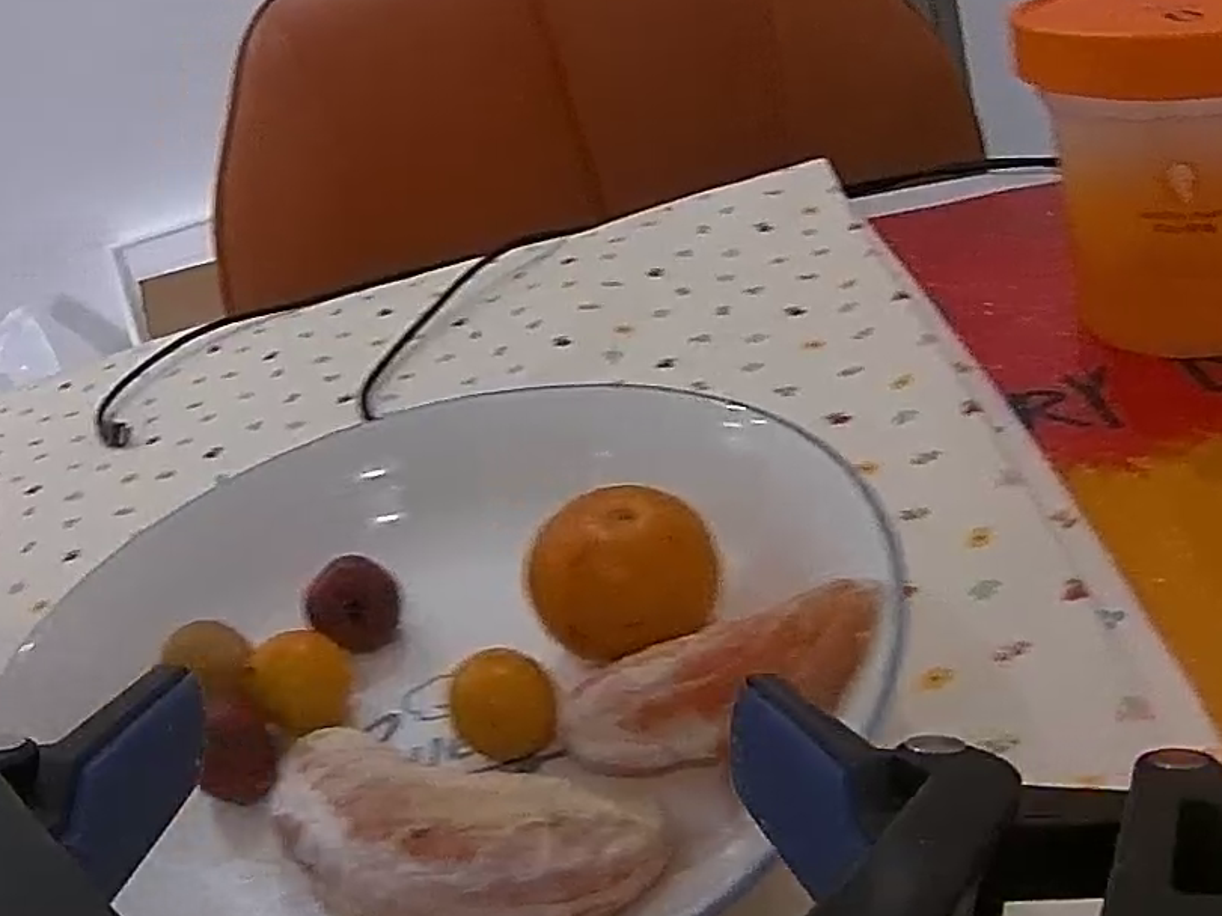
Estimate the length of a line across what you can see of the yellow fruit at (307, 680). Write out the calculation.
Real size ≈ 2.3 cm
Opposite edges: (252, 690), (352, 672)
Size in the image = √((352 − 252)² + (690 − 672)²) = 102 px
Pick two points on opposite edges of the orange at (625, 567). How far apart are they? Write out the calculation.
Real size ≈ 4.2 cm
Opposite edges: (531, 601), (711, 536)
Size in the image = √((711 − 531)² + (601 − 536)²) = 191 px
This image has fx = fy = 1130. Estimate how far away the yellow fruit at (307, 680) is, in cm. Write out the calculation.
Distance from the camera = focal length × real size / size in the image = 1130 × 2.3 / 102 = 25.5 cm
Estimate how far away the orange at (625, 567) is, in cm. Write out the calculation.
Distance from the camera = focal length × real size / size in the image = 1130 × 4.2 / 191 = 24.8 cm
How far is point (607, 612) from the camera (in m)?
0.24
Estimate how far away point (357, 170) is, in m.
0.65
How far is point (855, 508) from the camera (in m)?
0.22
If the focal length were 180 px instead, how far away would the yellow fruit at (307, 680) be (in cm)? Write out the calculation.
Distance from the camera = focal length × real size / size in the image = 180 × 2.3 / 102 = 4.1 cm
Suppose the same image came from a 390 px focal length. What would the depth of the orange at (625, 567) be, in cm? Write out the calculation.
Distance from the camera = focal length × real size / size in the image = 390 × 4.2 / 191 = 8.6 cm
